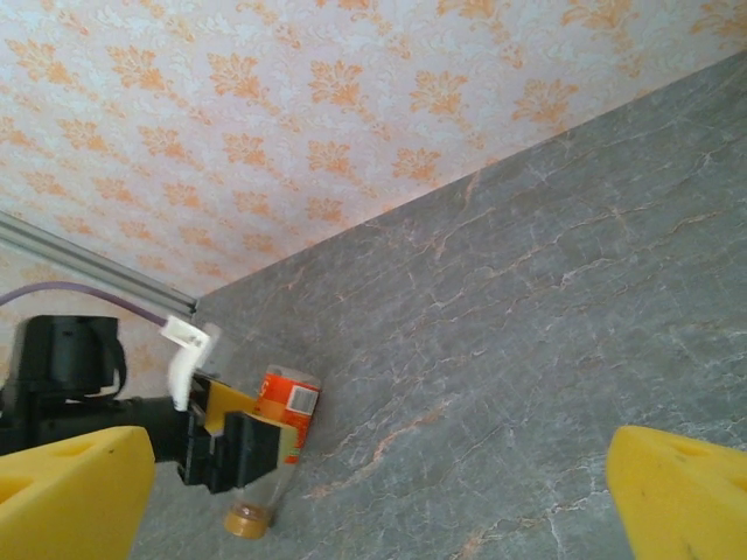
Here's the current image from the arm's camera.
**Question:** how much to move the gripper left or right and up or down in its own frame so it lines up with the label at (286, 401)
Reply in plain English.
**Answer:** The alignment correction needed for the label at (286, 401) in gripper coordinates is 9.3 centimeters to the left and 24.2 centimeters down.

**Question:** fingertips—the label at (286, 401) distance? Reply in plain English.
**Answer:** Distance from the claw tips to the label at (286, 401) is estimated at 38.8 centimeters.

